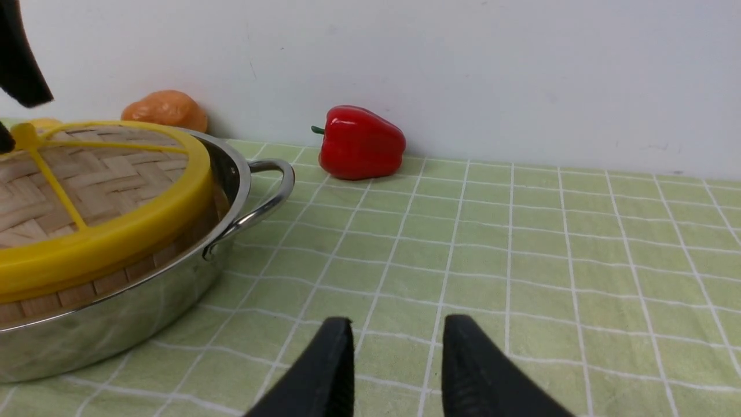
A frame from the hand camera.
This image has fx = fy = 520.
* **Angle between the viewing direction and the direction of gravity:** 59°
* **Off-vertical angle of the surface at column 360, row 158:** 1°
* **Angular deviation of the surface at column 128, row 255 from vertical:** 2°
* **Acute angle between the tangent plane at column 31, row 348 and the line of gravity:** 25°
